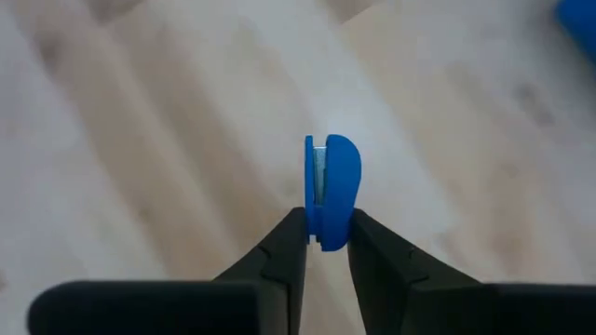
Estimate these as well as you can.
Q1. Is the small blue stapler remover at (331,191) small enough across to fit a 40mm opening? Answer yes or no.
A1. yes

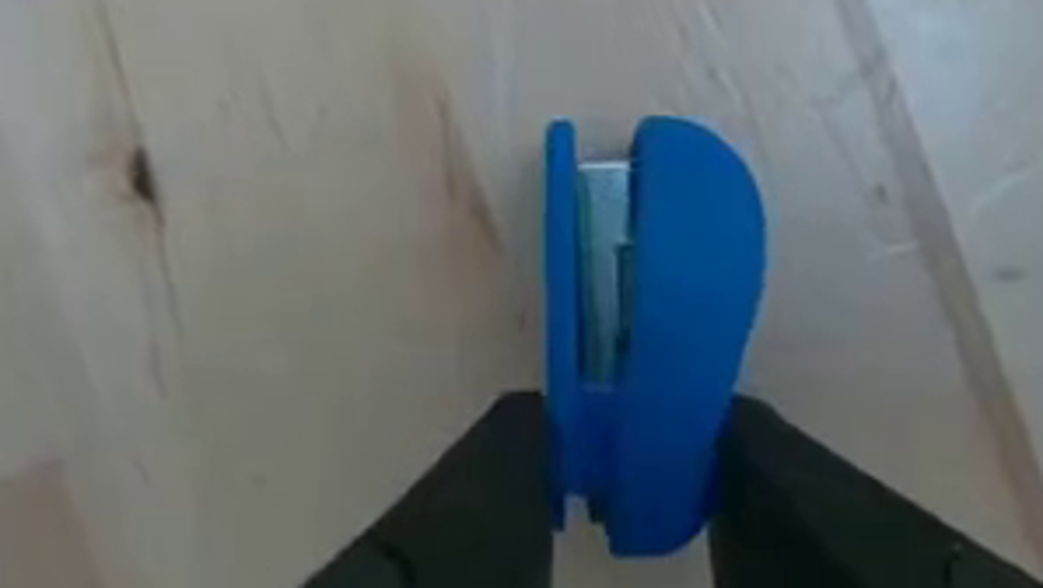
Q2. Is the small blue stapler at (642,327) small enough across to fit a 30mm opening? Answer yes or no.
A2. yes

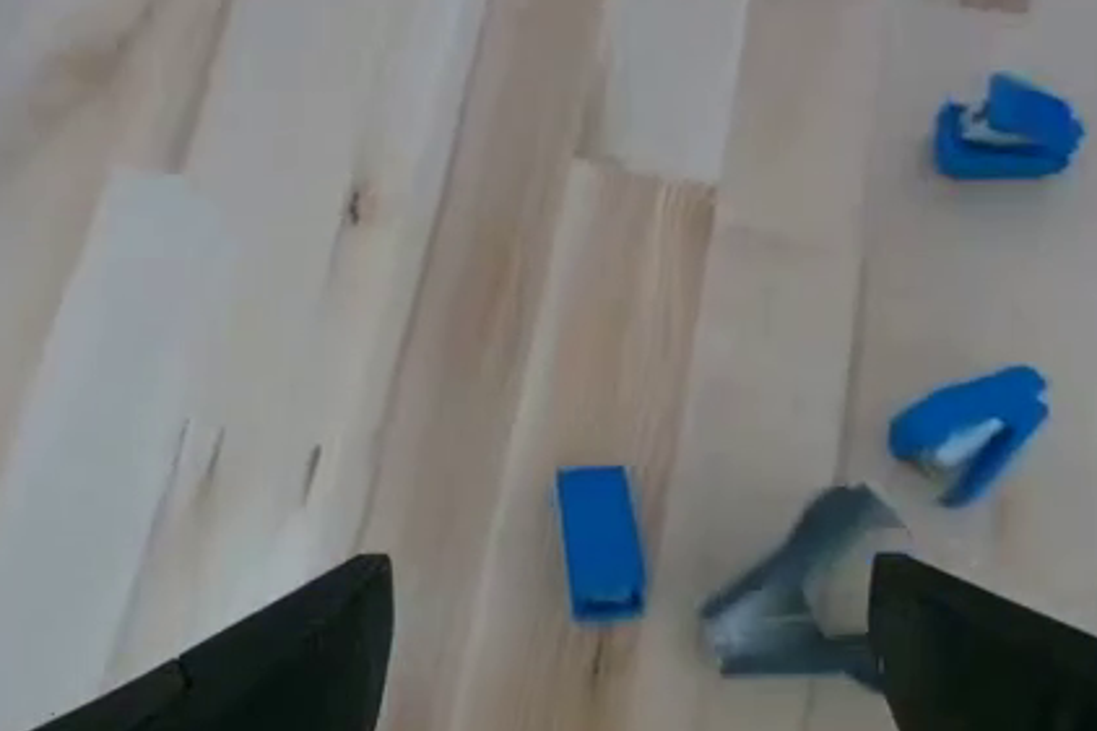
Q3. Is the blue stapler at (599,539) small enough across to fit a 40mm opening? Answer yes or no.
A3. yes

